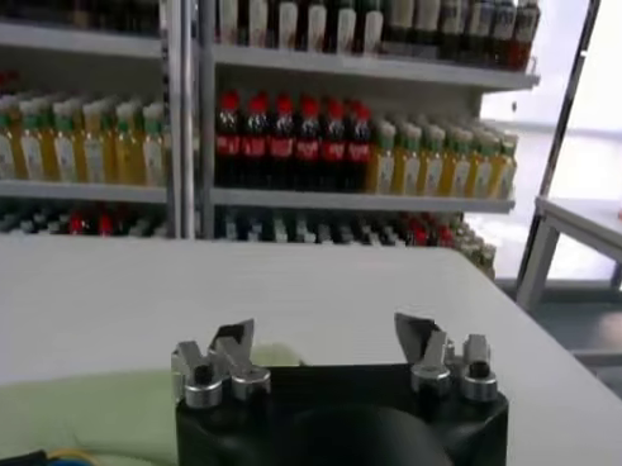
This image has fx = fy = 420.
<question>Of the two, the surface at 525,375 and the surface at 270,19, which one is farther back?</question>
<answer>surface at 270,19</answer>
<question>Of the two, the surface at 618,156 and the surface at 71,80, which one is farther back?</question>
<answer>surface at 618,156</answer>
<question>Of the two, the surface at 63,66 and the surface at 179,317, which one is farther back?</question>
<answer>surface at 63,66</answer>
<question>How far into the scene is the surface at 513,58, counting from the camera? I need it in inches. Leave out the unit.</question>
<answer>45.7</answer>
